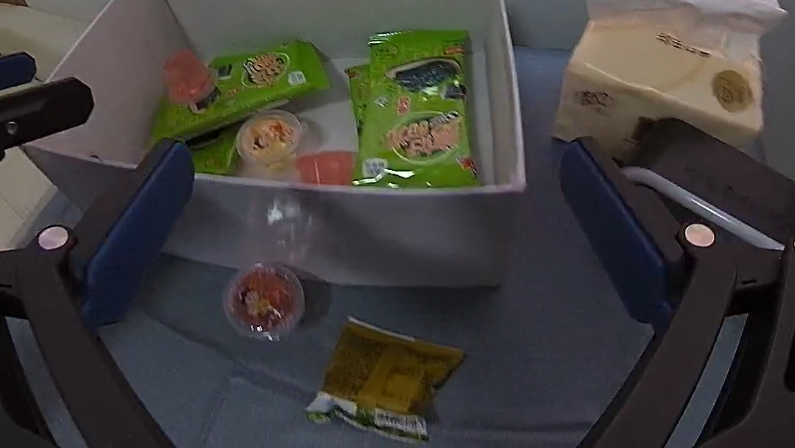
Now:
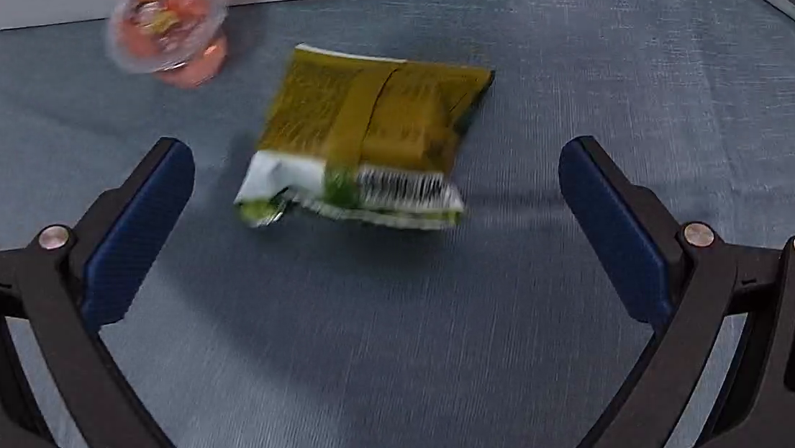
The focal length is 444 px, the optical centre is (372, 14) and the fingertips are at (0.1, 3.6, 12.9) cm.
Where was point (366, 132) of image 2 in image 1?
[381, 393]
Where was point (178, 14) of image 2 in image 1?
[272, 304]
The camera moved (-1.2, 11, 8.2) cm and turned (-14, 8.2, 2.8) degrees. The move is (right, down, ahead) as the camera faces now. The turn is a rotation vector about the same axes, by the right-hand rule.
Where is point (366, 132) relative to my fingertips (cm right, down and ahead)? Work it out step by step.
Match in image 1: (381, 393)
Lens distortion: too large to triangulate
Estimated depth ≈ 11.6 cm
Right of the camera = (x - centre x) · depth / focal length = (366 - 372) · 11.6 / 444 = -0.2 cm
Down from the camera = (y - centre y) · depth / focal length = (132 - 14) · 11.6 / 444 = 3.1 cm
Offset = (right, down, depth) - fingertips = (-0.2, 3.1, 11.6) - (0.1, 3.6, 12.9) = (-0.3, -0.5, -1.3) cm
Is that point where the fingertips would close? yes
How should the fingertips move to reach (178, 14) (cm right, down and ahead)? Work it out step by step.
Match in image 1: (272, 304)
Lens distortion: too large to triangulate
Estimated depth ≈ 14.2 cm
Right of the camera ≈ -6.7 cm
Down from the camera ≈ 0.0 cm
Offset = (right, down, depth) - fingertips = (-6.7, 0.0, 14.2) - (0.1, 3.6, 12.9) = (-6.8, -3.6, 1.3) cm
Is that point where the fingertips would close? no
